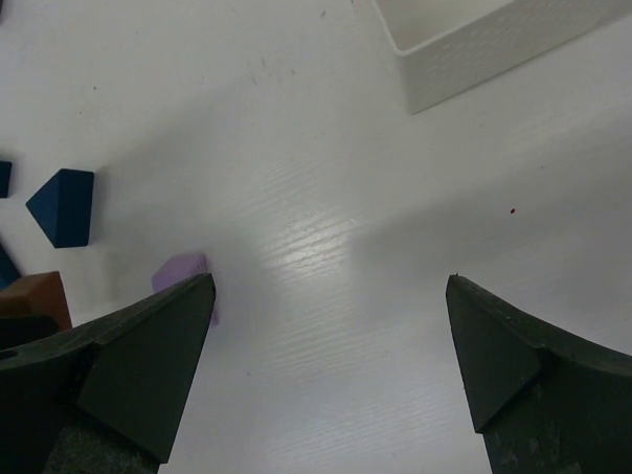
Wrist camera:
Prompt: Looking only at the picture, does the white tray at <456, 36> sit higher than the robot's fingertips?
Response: yes

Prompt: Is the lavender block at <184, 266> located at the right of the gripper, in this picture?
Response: no

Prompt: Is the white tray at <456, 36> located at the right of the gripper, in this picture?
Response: yes

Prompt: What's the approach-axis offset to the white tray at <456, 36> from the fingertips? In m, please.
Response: 0.084

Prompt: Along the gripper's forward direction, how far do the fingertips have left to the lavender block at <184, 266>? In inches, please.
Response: 3.1

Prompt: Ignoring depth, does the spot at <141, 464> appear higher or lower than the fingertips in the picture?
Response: lower

